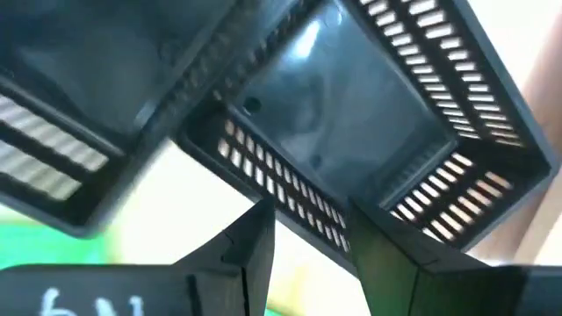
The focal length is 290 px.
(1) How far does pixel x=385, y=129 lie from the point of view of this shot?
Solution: Around 7.4 in.
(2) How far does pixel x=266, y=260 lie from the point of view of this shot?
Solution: Around 3.1 in.
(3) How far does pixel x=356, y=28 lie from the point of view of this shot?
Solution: Around 6.3 in.
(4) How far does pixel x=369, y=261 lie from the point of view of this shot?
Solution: Around 3.3 in.
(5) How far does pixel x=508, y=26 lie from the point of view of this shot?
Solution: Around 6.9 in.
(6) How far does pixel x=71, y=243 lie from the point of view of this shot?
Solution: Around 7.0 in.
